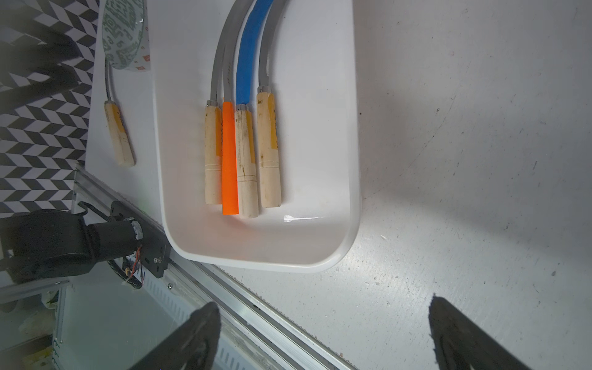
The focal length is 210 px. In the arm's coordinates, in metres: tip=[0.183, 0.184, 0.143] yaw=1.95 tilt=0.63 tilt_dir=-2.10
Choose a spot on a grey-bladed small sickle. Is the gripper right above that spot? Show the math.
Grey-bladed small sickle: at (264, 80)
Where the gripper would land: (363, 247)
Gap right in the picture ≈ -0.115 m
Gap up in the picture ≈ 0.179 m
Picture right, in the arm's axes = (cos(yaw), sin(yaw)) = (cos(1.95), sin(1.95)) = (-0.370, 0.929)
Picture up, in the arm's axes = (-sin(yaw), cos(yaw)) = (-0.929, -0.370)
Move = gap right × picture right + gap up × picture up = -0.115 × (-0.370, 0.929) + 0.179 × (-0.929, -0.370) = (-0.124, -0.173) m
Target = tip + move = (0.183, 0.184) + (-0.124, -0.173) = (0.059, 0.011) m
Length of the move = √((-0.124)² + (-0.173)²) = 0.213 m
Lined up (within 0.02 m)? 0.213 ≥ 0.02, so no
